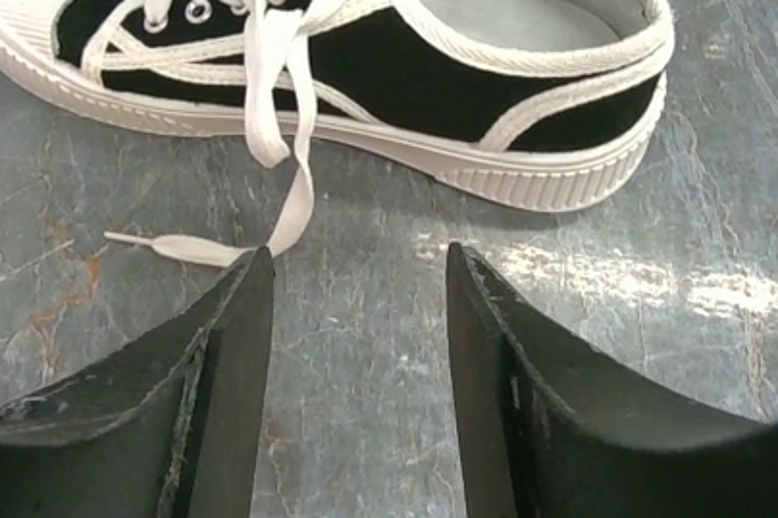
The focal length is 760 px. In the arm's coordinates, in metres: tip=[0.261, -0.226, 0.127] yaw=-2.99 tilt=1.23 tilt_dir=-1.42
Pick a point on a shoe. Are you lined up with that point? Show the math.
Shoe: at (457, 45)
Going straight down, the gripper lands at: (369, 344)
Error right in the picture ≈ 0.027 m
Error up in the picture ≈ 0.073 m
Picture right, in the arm's axes = (cos(yaw), sin(yaw)) = (cos(-2.99), sin(-2.99)) = (-0.989, -0.151)
Picture up, in the arm's axes = (-sin(yaw), cos(yaw)) = (0.151, -0.989)
Move = error right · picture right + error up · picture up = 0.027 · (-0.989, -0.151) + 0.073 · (0.151, -0.989) = (-0.016, -0.076) m
New position = tip + move = (0.261, -0.226) + (-0.016, -0.076) = (0.245, -0.302) m
Length of the move = √((-0.016)² + (-0.076)²) = 0.078 m
Lined up (within 0.02 m)? 0.078 ≥ 0.02, so no
